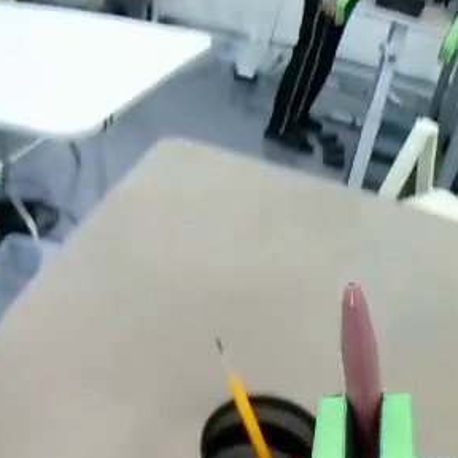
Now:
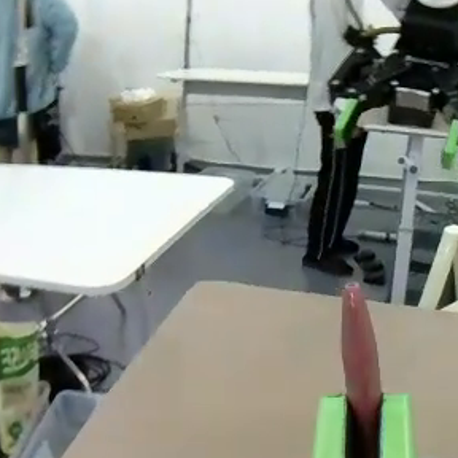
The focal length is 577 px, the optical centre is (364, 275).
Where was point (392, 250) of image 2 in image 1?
[356, 135]
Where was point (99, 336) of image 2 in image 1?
[53, 182]
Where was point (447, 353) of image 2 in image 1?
[403, 248]
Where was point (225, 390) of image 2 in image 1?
[181, 253]
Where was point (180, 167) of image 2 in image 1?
[155, 22]
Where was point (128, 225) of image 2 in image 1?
[100, 75]
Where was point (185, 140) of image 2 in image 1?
out of view
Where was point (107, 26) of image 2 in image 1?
out of view
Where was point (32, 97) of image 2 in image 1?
out of view
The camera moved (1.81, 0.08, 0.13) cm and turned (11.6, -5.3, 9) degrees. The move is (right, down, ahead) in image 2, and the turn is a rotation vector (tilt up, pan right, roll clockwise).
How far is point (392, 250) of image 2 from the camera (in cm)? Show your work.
In image 1: (356, 135)
Lens distortion: small
Without the rotation = (356, 135) rotated by (-11.6, 5.3, -9) degrees = (397, 253)
Disparity in x = 397 - 392 = 5 px, too small to triangulate
Estimated depth ≈ 321.8 cm
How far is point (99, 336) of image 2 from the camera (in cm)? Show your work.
In image 1: (53, 182)
Lens distortion: too large to triangulate
Estimated depth ≈ 229.4 cm
